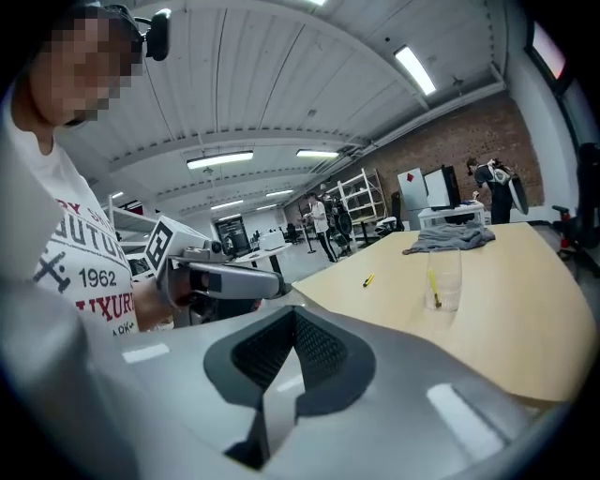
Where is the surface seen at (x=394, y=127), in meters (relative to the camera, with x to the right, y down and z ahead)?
(2.626, -3.077, 2.845)

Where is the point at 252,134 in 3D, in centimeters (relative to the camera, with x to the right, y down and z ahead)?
(-83.2, -194.0, 221.7)

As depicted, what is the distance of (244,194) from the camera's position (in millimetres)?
4961

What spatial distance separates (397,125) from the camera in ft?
9.01

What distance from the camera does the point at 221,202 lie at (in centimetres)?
473.6

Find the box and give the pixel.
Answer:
[442,286]

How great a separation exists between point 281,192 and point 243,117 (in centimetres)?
331.7

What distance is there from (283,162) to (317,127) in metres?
1.64

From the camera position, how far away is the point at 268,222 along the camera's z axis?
5.33 m

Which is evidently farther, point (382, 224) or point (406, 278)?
point (382, 224)

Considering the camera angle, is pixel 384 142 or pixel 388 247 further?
pixel 384 142

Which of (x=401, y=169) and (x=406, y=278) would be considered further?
(x=401, y=169)

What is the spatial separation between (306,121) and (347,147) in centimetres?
202.1

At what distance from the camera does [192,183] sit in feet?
10.90

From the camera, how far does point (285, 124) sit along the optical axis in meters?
2.31

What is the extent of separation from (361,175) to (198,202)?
5.32 meters

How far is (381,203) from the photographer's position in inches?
153.36

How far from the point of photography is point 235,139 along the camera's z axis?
6.879ft
